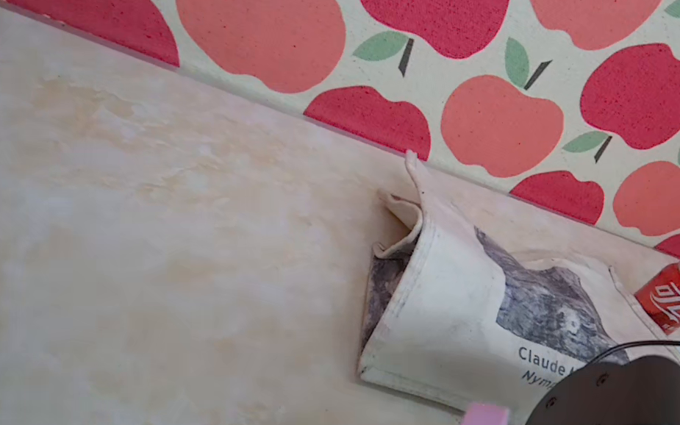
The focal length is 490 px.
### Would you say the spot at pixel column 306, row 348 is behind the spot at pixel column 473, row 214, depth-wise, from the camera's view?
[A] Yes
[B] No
[B]

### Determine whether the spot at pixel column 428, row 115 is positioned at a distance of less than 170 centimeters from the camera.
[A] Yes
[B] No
[A]

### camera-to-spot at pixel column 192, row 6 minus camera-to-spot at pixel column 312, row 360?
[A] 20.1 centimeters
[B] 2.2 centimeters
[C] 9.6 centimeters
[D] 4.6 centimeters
[A]

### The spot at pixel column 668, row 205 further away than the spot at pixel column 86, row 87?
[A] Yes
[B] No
[A]

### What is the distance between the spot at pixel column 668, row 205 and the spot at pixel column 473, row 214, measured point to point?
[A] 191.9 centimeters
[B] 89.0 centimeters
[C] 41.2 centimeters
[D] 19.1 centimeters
[C]

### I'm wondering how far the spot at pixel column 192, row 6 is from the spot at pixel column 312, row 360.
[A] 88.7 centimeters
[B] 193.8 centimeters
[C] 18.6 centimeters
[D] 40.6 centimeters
[D]

